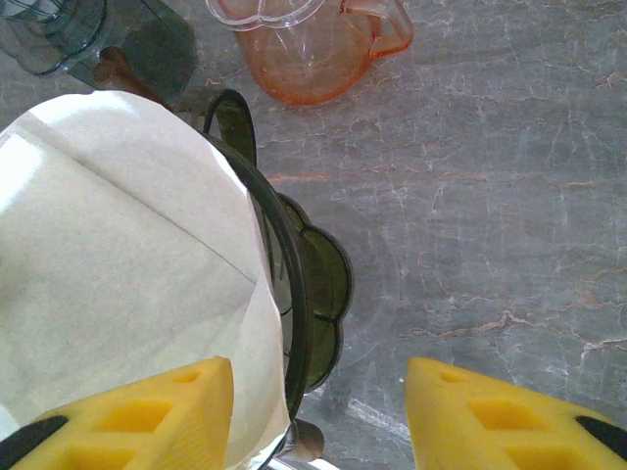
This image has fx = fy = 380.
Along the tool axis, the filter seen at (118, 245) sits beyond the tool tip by 1.5 inches.
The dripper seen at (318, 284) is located 2.8 inches from the end effector's fingertips.
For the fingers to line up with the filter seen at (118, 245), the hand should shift 2.5 inches to the left.
